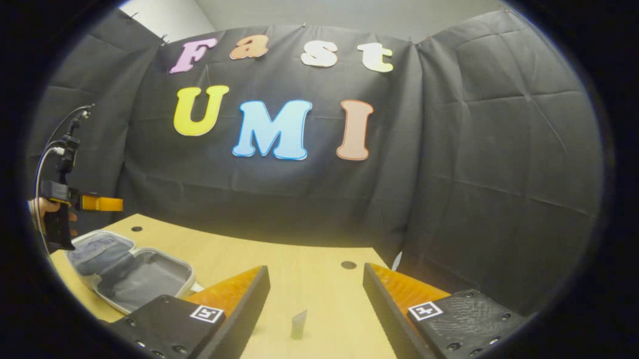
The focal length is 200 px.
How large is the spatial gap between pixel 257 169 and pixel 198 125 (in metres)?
0.45

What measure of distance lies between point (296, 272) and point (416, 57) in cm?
141.1

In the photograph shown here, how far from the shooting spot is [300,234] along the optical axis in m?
0.90

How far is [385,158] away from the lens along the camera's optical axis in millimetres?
875

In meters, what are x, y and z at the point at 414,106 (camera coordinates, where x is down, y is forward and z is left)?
(-0.431, 0.856, -0.496)

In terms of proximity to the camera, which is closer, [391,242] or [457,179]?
[457,179]

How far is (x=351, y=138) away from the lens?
876 millimetres

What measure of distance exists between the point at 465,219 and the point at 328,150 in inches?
27.34

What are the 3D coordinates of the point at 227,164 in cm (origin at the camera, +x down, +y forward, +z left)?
(-8.1, 86.9, 44.8)

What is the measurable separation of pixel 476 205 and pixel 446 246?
9.36 inches

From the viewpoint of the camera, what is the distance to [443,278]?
2.016 feet

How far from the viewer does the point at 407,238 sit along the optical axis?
86.8 centimetres

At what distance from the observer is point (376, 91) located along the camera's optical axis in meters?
0.87

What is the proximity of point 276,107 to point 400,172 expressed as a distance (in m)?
0.69

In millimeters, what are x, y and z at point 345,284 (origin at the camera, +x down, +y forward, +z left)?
(370, 516, -81)

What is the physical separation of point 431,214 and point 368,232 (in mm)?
321

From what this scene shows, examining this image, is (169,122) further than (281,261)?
Yes

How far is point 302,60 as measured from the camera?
33.59 inches

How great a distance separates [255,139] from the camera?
2.864ft

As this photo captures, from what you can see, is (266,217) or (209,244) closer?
(209,244)

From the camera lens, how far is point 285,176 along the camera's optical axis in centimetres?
88.1
